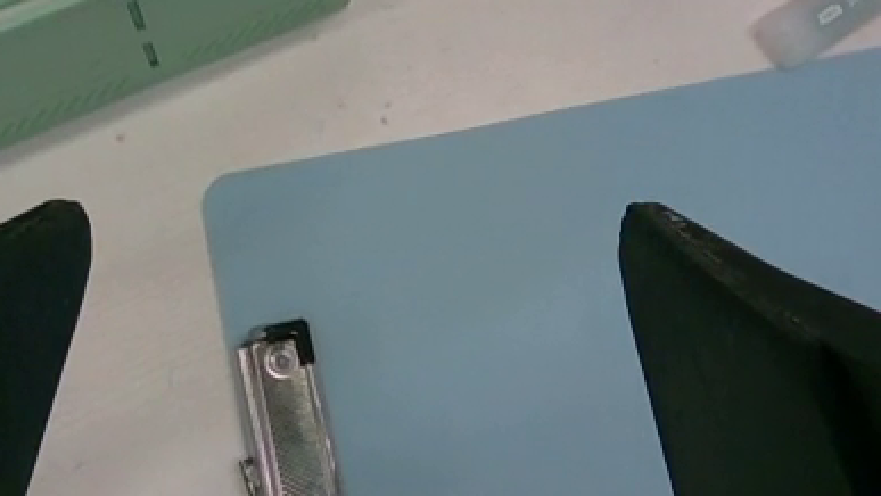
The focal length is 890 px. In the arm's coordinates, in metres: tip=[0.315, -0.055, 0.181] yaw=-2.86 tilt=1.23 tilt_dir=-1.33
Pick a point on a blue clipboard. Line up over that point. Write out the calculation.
Blue clipboard: pixel (449, 262)
Where the gripper would land: (317, 341)
Gap right in the image ≈ 0.049 m
Gap up in the image ≈ 0.030 m
Image right, in the arm's axes = (cos(yaw), sin(yaw)) = (cos(-2.86), sin(-2.86)) = (-0.961, -0.278)
Image up, in the arm's axes = (-sin(yaw), cos(yaw)) = (0.278, -0.961)
Move = gap right * image right + gap up * image up = 0.049 * (-0.961, -0.278) + 0.030 * (0.278, -0.961) = (-0.039, -0.042) m
Target = tip + move = (0.315, -0.055) + (-0.039, -0.042) = (0.276, -0.097) m
Length of the move = sqrt((-0.039)^2 + (-0.042)^2) = 0.057 m
Lined up before moving (within 0.02 m)? 0.057 >= 0.02, so no
